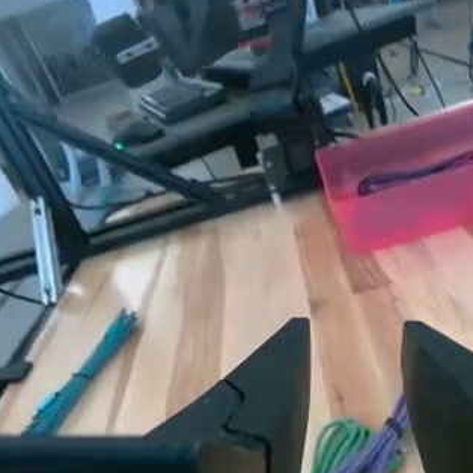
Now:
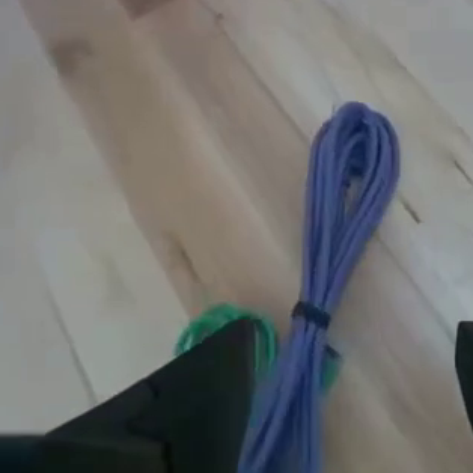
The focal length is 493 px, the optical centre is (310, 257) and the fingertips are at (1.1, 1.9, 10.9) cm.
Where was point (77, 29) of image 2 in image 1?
[325, 295]
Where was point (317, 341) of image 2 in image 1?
[391, 439]
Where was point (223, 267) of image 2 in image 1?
[359, 405]
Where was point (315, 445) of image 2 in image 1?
out of view
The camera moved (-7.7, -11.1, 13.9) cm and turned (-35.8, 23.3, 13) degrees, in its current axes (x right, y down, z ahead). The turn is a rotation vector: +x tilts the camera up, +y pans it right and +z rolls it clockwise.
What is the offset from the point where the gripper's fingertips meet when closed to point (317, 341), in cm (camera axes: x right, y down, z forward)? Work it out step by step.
Same point in image 1: (391, 439)
Lens distortion: small
Corrected for the turn = (391, 439) rotated by (35.8, -23.3, -13) degrees = (185, 120)
Parallax in y = 120 - 341 = -221 px
Pixels from centre = 120 - 257 = -137 px
Depth = (focal length · move down - pixels from centre · move ahead) / parallax = (493 · (-11.1) - (-137) · 13.9) / (-221) = (-5472.3 - (-1904.3)) / (-221) = -3568 / (-221) = 16.1 cm
Right of the camera = (x - centre x) · depth / focal length = (317 - 310) · 16.1 / 493 = 0.2 cm
Down from the camera = (y - centre y) · depth / focal length = (341 - 257) · 16.1 / 493 = 2.7 cm
Offset = (right, down, depth) - fingertips = (0.2, 2.7, 16.1) - (1.1, 1.9, 10.9) = (-0.9, 0.8, 5.2) cm
Between the fingers? no
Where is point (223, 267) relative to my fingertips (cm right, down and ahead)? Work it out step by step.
Same point in image 1: (359, 405)
Lens distortion: small
Corrected for the turn = (359, 405) rotated by (35.8, -23.3, -13) degrees = (144, 93)
Parallax in y = 93 - 267 = -174 px
Pixels from centre = 93 - 257 = -164 px
Depth = (focal length · move down - pixels from centre · move ahead) / parallax = (493 · (-11.1) - (-164) · 13.9) / (-174) = (-5472.3 - (-2279.6)) / (-174) = -3192.7 / (-174) = 18.3 cm
Right of the camera = (x - centre x) · depth / focal length = (223 - 310) · 18.3 / 493 = -3.2 cm
Down from the camera = (y - centre y) · depth / focal length = (267 - 257) · 18.3 / 493 = 0.4 cm
Offset = (right, down, depth) - fingertips = (-3.2, 0.4, 18.3) - (1.1, 1.9, 10.9) = (-4.3, -1.5, 7.4) cm
Between the fingers? no
